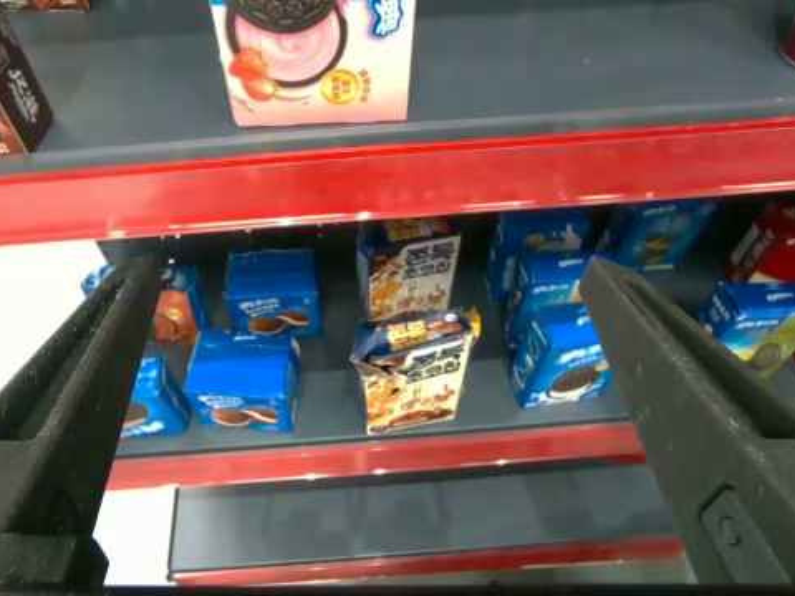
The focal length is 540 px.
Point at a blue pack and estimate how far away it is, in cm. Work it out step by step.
Pixel: (240, 383)
Opposite edges: (238, 426), (245, 335)
Apparent size = √((245 − 238)² + (426 − 335)²) = 91 px
Physical size ≈ 10.2 cm
Depth = focal length × physical size / apparent size = 540 × 10.2 / 91 = 60.5 cm
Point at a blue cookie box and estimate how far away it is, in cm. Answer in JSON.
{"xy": [562, 348], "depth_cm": 53.0}
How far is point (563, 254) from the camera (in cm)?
58.2
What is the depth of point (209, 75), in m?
0.325
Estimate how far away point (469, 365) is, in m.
0.648
